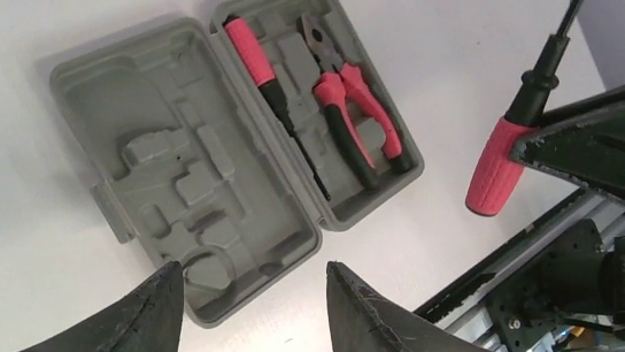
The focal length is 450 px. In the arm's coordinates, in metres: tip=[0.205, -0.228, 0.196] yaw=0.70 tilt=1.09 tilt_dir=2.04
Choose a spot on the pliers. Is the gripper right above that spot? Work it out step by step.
Pliers: at (331, 92)
Going straight down, the gripper lands at: (151, 284)
Error right in the image: about 0.136 m
Error up in the image: about 0.157 m
Image right, in the arm's axes = (cos(yaw), sin(yaw)) = (cos(0.70), sin(0.70)) = (0.765, 0.644)
Image up, in the arm's axes = (-sin(yaw), cos(yaw)) = (-0.644, 0.765)
Move = error right * image right + error up * image up = 0.136 * (0.765, 0.644) + 0.157 * (-0.644, 0.765) = (0.003, 0.208) m
Target = tip + move = (0.205, -0.228) + (0.003, 0.208) = (0.208, -0.020) m
Distance to move = sqrt(0.003^2 + 0.208^2) = 0.208 m
Lined up (within 0.02 m)? 0.208 >= 0.02, so no
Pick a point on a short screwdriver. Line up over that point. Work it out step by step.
Short screwdriver: at (259, 67)
Going straight down, the gripper lands at: (151, 284)
Error right in the image: about 0.070 m
Error up in the image: about 0.166 m
Image right, in the arm's axes = (cos(yaw), sin(yaw)) = (cos(0.70), sin(0.70)) = (0.765, 0.644)
Image up, in the arm's axes = (-sin(yaw), cos(yaw)) = (-0.644, 0.765)
Move = error right * image right + error up * image up = 0.070 * (0.765, 0.644) + 0.166 * (-0.644, 0.765) = (-0.053, 0.172) m
Target = tip + move = (0.205, -0.228) + (-0.053, 0.172) = (0.152, -0.056) m
Distance to move = sqrt((-0.053)^2 + 0.172^2) = 0.180 m
Lined up to begin with (within 0.02 m)? 0.180 >= 0.02, so no
